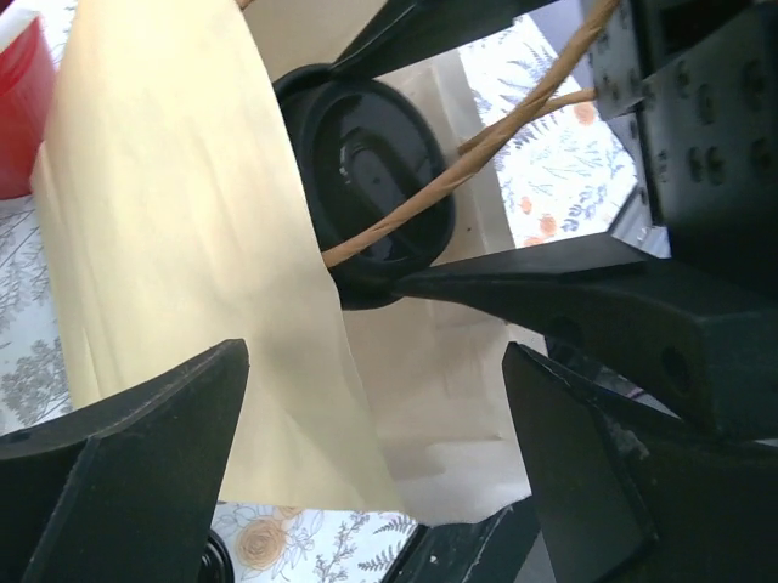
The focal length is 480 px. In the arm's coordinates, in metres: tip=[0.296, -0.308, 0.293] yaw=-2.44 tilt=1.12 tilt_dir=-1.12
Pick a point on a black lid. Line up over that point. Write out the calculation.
Black lid: pixel (368, 152)
Where the gripper would land: (229, 370)
Error right in the image ≈ -0.001 m
Error up in the image ≈ 0.068 m
Image right, in the arm's axes = (cos(yaw), sin(yaw)) = (cos(-2.44), sin(-2.44)) = (-0.764, -0.645)
Image up, in the arm's axes = (-sin(yaw), cos(yaw)) = (0.645, -0.764)
Move = error right × image right + error up × image up = -0.001 × (-0.764, -0.645) + 0.068 × (0.645, -0.764) = (0.045, -0.051) m
Goal = tip + move = (0.296, -0.308) + (0.045, -0.051) = (0.341, -0.359) m
Distance to move = √(0.045² + (-0.051)²) = 0.068 m
Lined up already (within 0.02 m)? 0.068 ≥ 0.02, so no
